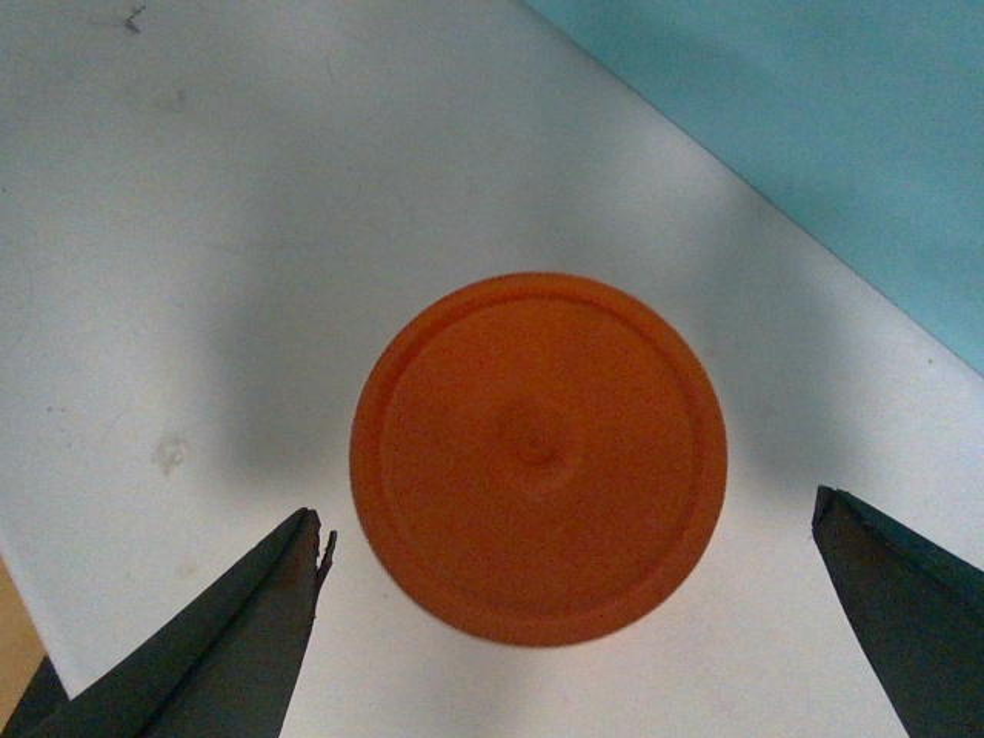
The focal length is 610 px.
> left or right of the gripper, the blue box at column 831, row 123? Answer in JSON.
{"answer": "right"}
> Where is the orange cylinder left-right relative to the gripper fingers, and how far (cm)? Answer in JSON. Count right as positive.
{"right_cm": -0.2}
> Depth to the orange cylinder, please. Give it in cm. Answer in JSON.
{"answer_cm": 7.4}
